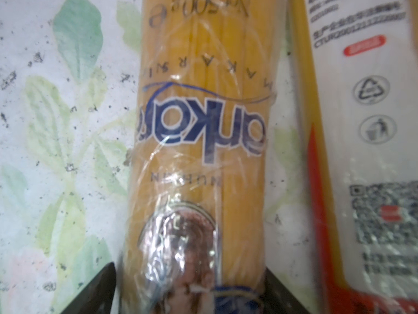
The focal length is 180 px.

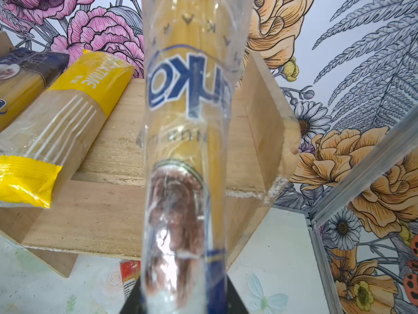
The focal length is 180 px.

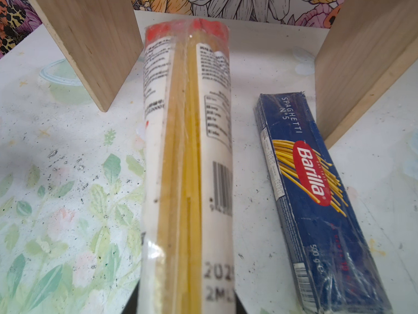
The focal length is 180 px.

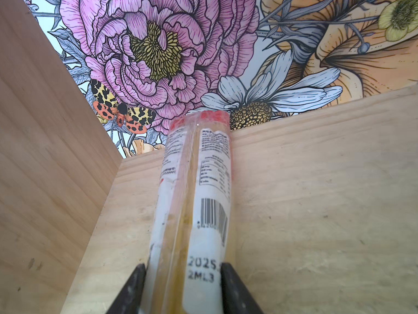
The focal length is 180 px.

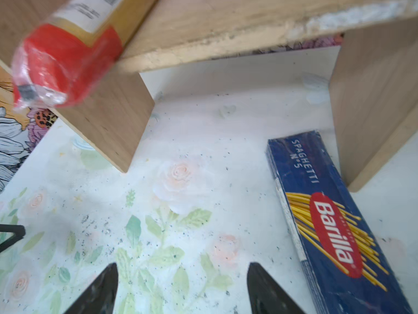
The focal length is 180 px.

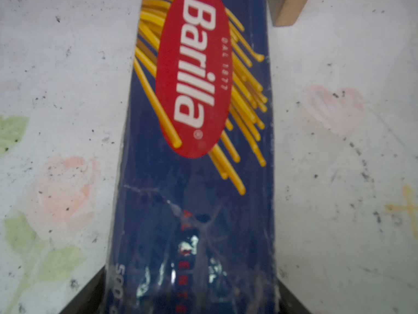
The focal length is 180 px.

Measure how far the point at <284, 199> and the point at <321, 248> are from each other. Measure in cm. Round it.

3 centimetres.

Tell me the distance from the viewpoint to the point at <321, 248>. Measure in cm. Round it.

11 centimetres.

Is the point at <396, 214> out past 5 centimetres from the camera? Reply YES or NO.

YES.

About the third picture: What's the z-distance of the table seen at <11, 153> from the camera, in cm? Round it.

29 centimetres.

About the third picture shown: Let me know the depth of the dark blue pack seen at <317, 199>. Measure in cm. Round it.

22 centimetres.

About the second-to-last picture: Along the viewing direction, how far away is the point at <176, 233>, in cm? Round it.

28 centimetres.

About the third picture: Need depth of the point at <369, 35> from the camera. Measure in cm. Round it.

24 centimetres.

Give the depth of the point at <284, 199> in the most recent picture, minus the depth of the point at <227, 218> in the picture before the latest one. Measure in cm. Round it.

-17 centimetres.

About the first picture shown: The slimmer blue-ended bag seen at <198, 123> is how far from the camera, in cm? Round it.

7 centimetres.

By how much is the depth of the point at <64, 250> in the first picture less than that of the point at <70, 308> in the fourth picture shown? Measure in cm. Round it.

4 centimetres.

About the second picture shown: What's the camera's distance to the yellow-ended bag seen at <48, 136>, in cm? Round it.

14 centimetres.

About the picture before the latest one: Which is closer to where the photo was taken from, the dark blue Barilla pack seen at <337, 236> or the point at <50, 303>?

The dark blue Barilla pack seen at <337, 236>.

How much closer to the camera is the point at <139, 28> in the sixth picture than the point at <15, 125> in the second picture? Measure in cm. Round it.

5 centimetres.

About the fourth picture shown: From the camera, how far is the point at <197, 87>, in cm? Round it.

39 centimetres.

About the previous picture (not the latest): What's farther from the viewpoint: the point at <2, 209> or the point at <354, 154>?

The point at <2, 209>.

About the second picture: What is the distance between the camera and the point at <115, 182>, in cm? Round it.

17 centimetres.

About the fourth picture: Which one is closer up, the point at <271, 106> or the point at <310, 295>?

The point at <310, 295>.

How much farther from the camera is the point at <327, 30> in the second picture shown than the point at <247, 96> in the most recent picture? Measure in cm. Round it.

30 centimetres.

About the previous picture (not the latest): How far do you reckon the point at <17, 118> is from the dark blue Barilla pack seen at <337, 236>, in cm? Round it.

84 centimetres.

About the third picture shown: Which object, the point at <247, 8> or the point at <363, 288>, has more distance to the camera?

The point at <247, 8>.

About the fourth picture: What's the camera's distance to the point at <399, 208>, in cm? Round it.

15 centimetres.

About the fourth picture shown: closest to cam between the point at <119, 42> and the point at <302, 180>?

The point at <302, 180>.

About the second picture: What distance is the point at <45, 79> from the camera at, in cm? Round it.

24 centimetres.

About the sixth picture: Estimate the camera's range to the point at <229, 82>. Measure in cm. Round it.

9 centimetres.

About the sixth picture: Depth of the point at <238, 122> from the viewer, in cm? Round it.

8 centimetres.

